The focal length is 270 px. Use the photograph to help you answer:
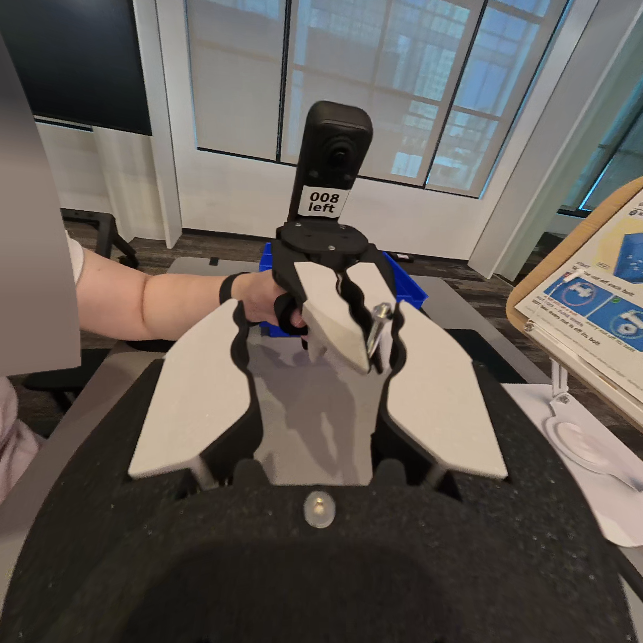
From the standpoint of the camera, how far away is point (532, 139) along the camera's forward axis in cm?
270.8

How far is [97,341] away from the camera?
1.339 metres

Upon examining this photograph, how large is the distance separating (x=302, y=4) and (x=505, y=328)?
2.969 m

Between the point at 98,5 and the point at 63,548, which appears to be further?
the point at 98,5

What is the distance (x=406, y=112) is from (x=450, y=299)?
8.718ft

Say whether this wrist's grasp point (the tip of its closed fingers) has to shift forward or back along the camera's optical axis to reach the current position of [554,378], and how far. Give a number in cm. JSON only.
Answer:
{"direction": "forward", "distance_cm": 26.5}

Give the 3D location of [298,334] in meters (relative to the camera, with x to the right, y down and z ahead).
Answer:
(-0.018, 0.010, 0.206)

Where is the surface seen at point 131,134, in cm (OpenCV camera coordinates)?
(-145.2, -142.4, 205.8)

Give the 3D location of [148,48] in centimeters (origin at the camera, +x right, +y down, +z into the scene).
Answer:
(-116.2, -183.4, 181.2)

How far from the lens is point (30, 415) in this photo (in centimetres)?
101.9

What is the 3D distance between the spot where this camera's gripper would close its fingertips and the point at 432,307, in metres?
0.605

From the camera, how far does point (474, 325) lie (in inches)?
25.03

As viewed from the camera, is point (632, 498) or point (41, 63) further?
point (41, 63)

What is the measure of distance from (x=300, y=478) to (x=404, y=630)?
291 mm

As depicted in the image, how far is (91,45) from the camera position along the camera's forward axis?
1063 mm

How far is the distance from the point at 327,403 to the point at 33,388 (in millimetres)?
501

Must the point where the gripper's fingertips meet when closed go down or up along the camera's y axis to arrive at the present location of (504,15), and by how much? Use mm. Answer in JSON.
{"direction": "up", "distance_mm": 2542}

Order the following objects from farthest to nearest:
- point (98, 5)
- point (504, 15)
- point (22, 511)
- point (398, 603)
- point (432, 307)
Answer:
point (504, 15) → point (98, 5) → point (432, 307) → point (22, 511) → point (398, 603)

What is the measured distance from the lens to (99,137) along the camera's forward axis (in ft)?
6.384

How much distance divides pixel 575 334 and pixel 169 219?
2.739m

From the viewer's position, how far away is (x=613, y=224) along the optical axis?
337mm

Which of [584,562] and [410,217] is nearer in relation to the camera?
[584,562]

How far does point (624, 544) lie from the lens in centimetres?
28.8

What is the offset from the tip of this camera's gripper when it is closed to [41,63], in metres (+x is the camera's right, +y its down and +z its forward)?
(-1.106, -1.008, 0.921)

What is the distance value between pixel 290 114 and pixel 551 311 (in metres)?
2.799

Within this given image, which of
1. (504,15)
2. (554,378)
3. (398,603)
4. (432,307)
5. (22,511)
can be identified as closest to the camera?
(398,603)

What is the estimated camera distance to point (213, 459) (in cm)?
6.2
